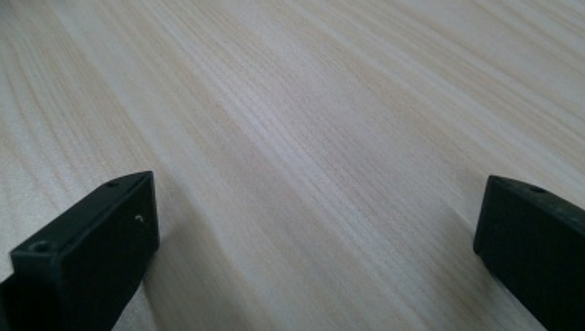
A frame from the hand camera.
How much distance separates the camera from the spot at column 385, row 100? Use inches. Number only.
4.8
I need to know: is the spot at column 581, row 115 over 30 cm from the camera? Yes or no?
No.
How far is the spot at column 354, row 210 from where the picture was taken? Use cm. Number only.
10.2
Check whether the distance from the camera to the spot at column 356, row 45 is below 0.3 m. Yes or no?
Yes.
